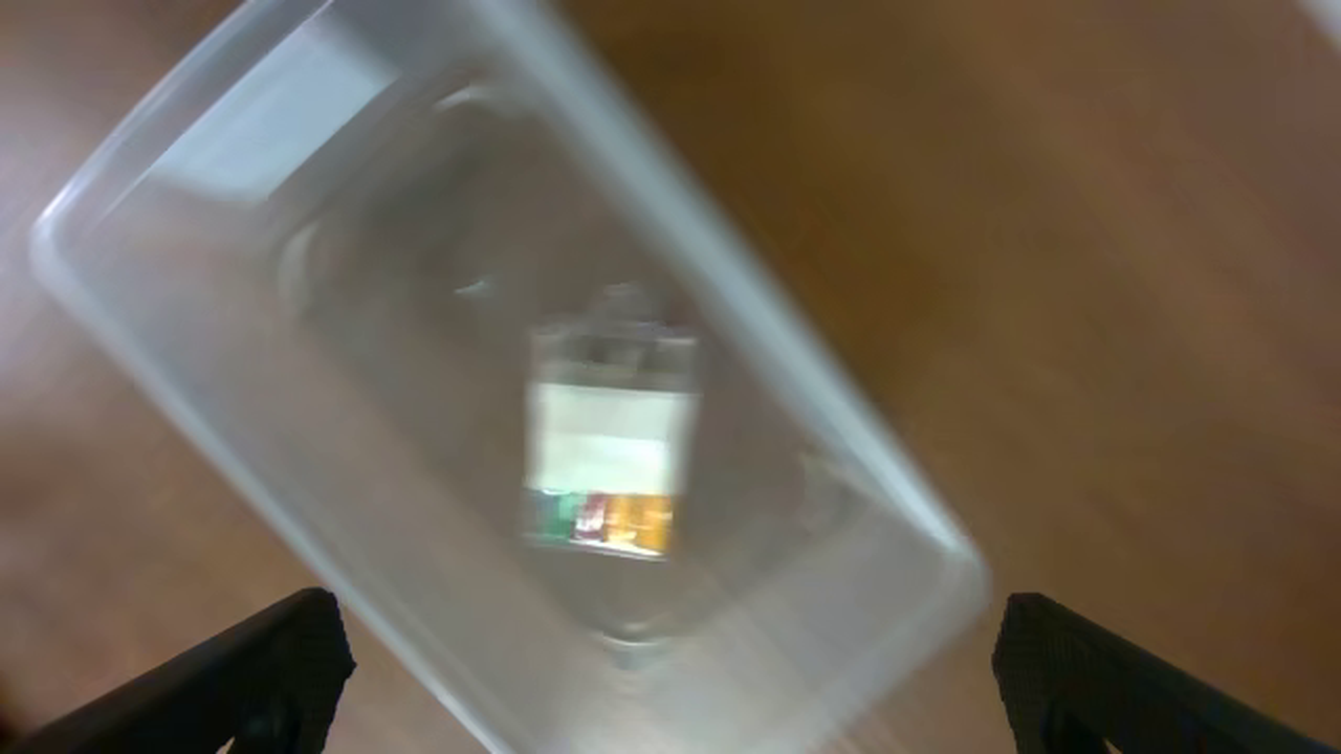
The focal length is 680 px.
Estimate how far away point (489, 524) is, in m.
0.346
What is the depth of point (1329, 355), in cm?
34.1
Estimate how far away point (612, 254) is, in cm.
33.2
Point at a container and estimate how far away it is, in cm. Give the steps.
Pixel: (388, 187)
Opposite edges: (324, 577), (715, 210)
Span in pixels = √((715 − 324)² + (577 − 210)²) = 536 px
Real span ≈ 27.2 cm
Depth = focal length × real span ÷ span in pixels = 680 × 27.2 ÷ 536 = 34.5 cm
